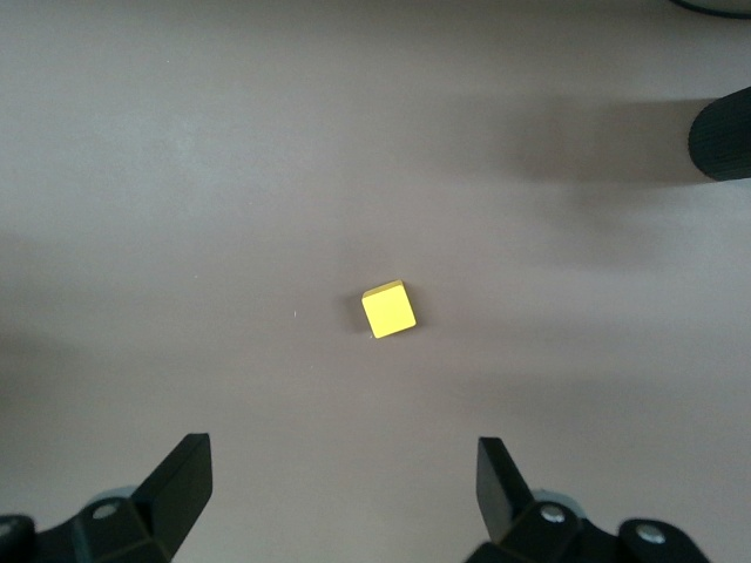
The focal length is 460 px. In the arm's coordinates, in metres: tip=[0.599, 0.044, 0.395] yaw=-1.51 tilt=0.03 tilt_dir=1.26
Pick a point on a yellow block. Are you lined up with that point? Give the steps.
Yellow block: at (387, 305)
Going straight down, the gripper lands at: (375, 304)
Offset right in the picture ~ 0.015 m
Offset up in the picture ~ -0.002 m
Picture right, in the arm's axes = (cos(yaw), sin(yaw)) = (cos(-1.51), sin(-1.51)) = (0.061, -0.998)
Picture up, in the arm's axes = (-sin(yaw), cos(yaw)) = (0.998, 0.061)
Move = offset right * picture right + offset up * picture up = 0.015 * (0.061, -0.998) + (-0.002) * (0.998, 0.061) = (-0.001, -0.015) m
Target = tip + move = (0.599, 0.044) + (-0.001, -0.015) = (0.598, 0.029) m
Length of the move = sqrt((-0.001)**2 + (-0.015)**2) = 0.015 m
Lined up (within 0.02 m)? 0.015 < 0.02, so yes
